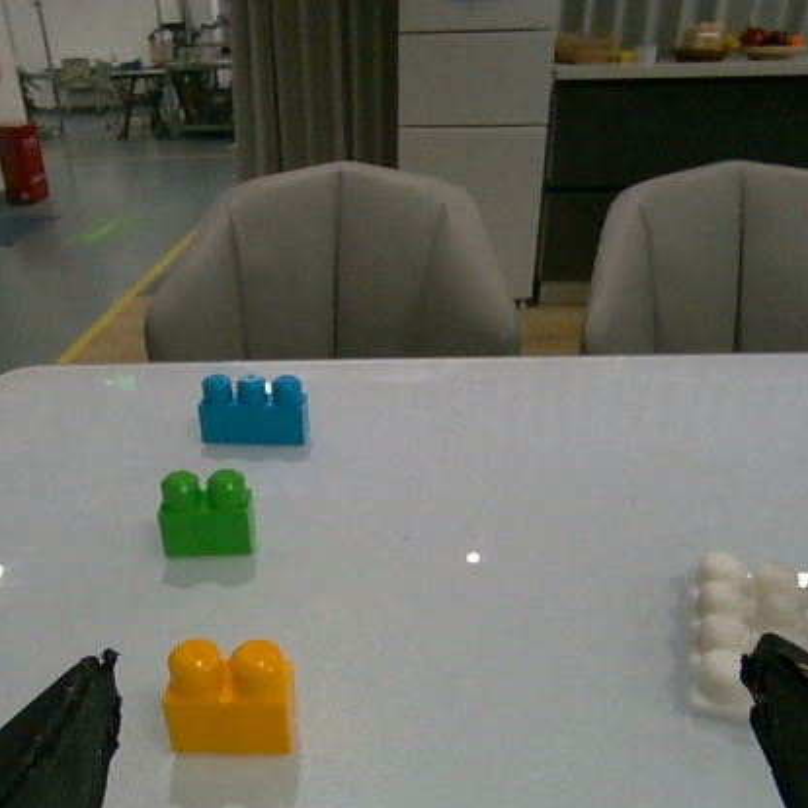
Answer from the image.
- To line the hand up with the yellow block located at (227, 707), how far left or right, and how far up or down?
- left 0.066 metres and down 0.225 metres
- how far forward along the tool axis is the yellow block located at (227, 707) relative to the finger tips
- approx. 0.204 metres
